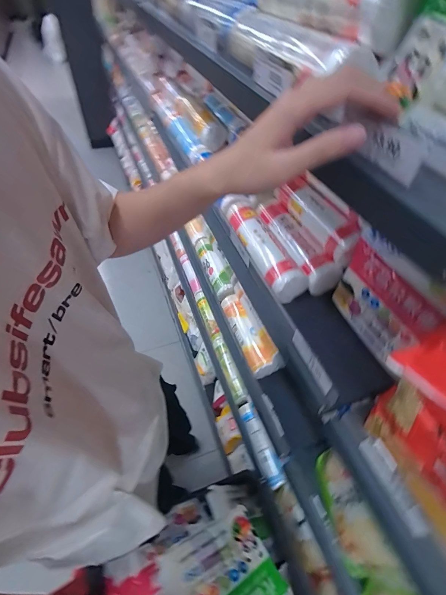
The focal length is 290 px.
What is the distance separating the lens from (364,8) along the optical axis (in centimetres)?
27.6

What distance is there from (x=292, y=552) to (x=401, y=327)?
680 mm

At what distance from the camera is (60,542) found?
0.985 ft

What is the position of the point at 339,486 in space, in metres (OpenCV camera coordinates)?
(0.221, 0.359, 0.555)

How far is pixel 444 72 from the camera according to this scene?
249 mm

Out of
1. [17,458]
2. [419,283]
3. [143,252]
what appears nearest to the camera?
[17,458]

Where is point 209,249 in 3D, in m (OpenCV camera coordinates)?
(-0.049, -0.164, 1.006)

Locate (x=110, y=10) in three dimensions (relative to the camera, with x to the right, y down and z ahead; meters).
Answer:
(-0.744, -1.897, 1.940)

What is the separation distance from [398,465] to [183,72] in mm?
1297

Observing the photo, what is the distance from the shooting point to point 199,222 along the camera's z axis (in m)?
1.094

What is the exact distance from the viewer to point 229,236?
0.663m

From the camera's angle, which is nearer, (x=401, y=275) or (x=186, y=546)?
(x=401, y=275)

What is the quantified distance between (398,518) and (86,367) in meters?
0.402

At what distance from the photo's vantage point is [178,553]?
443mm

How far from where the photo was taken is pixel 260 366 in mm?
721

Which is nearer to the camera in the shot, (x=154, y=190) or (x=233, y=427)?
(x=154, y=190)

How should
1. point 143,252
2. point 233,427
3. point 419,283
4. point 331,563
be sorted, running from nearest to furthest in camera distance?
point 419,283, point 331,563, point 233,427, point 143,252

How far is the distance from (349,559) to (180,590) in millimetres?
297

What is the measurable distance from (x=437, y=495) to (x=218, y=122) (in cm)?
86.9

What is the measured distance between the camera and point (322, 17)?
0.330 m

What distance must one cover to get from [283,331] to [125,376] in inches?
10.61

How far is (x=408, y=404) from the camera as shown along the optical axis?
1.045 ft

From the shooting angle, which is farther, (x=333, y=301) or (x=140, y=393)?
(x=333, y=301)
